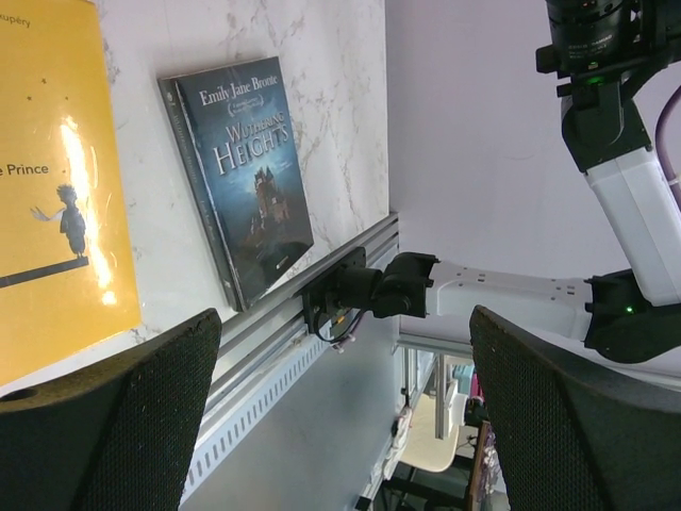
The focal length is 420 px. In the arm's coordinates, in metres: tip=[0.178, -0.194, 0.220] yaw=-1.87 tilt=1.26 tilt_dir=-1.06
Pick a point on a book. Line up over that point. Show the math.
Book: pixel (228, 112)
Where the gripper would land: (24, 273)
Offset right in the picture ~ 0.162 m
Offset up in the picture ~ 0.118 m
Picture right, in the arm's axes = (cos(yaw), sin(yaw)) = (cos(-1.87), sin(-1.87)) = (-0.295, -0.956)
Picture up, in the arm's axes = (-sin(yaw), cos(yaw)) = (0.956, -0.295)
Move = offset right * picture right + offset up * picture up = 0.162 * (-0.295, -0.956) + 0.118 * (0.956, -0.295) = (0.065, -0.190) m
Target = tip + move = (0.178, -0.194) + (0.065, -0.190) = (0.243, -0.384) m
Distance to move = sqrt(0.065**2 + (-0.190)**2) = 0.201 m
Lined up already (within 0.02 m)? 0.201 >= 0.02, so no
